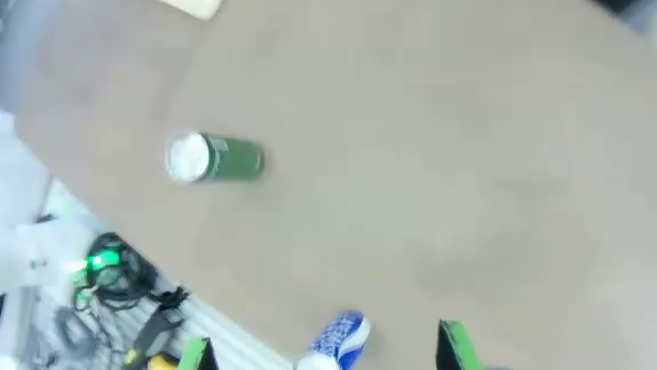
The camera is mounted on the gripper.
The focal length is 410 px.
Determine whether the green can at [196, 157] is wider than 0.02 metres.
yes
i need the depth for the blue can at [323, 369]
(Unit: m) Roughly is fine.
roughly 0.37 metres
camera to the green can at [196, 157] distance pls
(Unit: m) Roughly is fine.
roughly 0.38 metres
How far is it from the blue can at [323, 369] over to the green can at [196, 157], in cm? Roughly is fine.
roughly 24 centimetres
